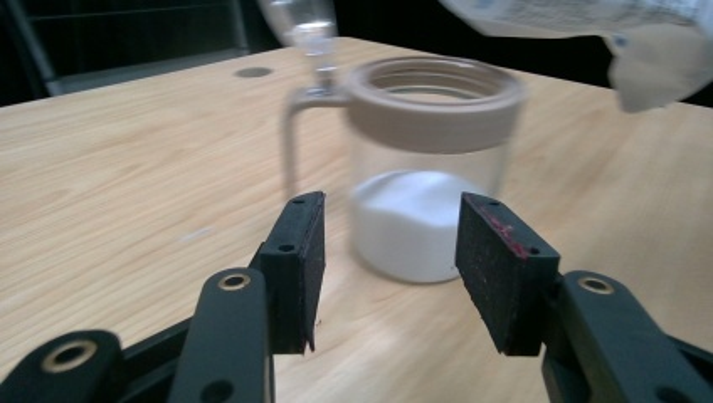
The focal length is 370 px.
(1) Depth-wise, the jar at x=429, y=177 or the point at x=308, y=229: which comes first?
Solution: the point at x=308, y=229
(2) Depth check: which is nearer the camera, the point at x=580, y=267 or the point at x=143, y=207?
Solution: the point at x=580, y=267
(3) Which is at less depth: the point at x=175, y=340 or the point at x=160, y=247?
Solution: the point at x=175, y=340
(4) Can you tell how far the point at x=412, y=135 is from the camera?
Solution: 138 mm
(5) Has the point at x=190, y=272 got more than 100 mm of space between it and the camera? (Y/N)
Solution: Y
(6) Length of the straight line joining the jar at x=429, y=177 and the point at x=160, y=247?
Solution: 159 mm
